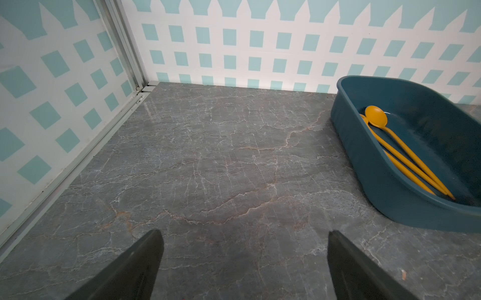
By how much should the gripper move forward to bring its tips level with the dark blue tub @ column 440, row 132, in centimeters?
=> Something like 18.0 centimeters.
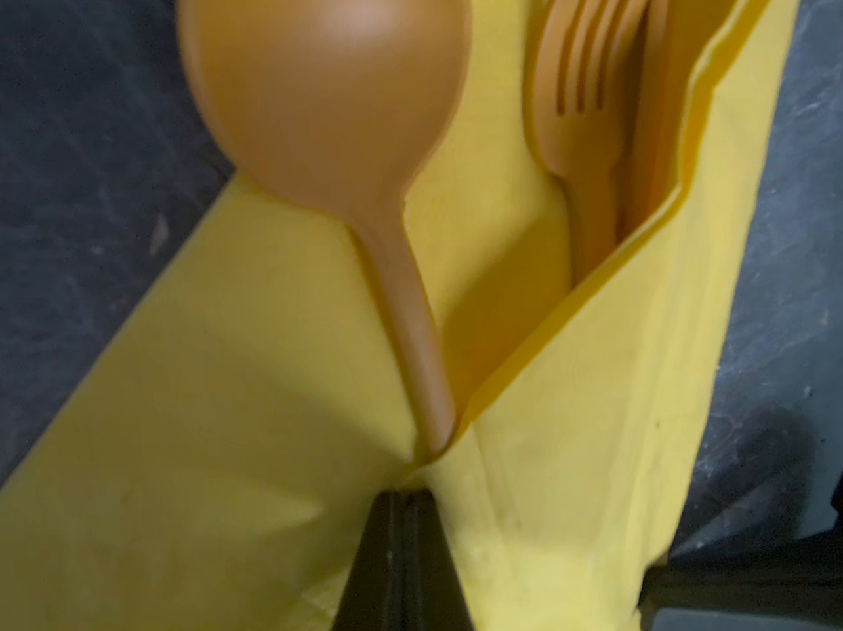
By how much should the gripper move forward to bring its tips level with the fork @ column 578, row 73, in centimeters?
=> Something like 2.9 centimeters.
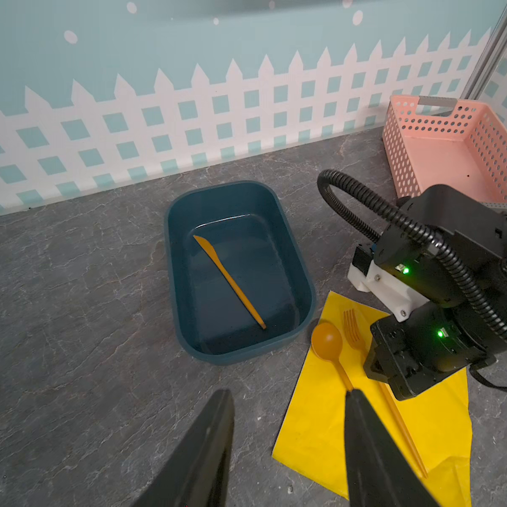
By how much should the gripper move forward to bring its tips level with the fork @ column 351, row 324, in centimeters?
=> Something like 23.9 centimeters.
